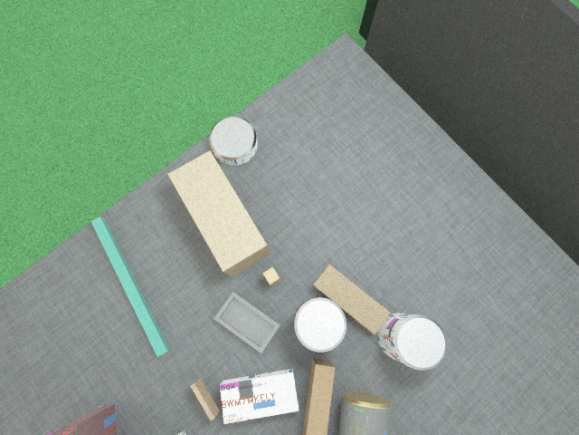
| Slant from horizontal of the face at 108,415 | 90 deg |
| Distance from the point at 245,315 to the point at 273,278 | 9.2 centimetres |
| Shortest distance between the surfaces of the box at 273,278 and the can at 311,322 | 5.3 centimetres |
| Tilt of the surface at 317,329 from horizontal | 0 deg |
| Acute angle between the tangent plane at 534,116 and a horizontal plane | 90 deg |
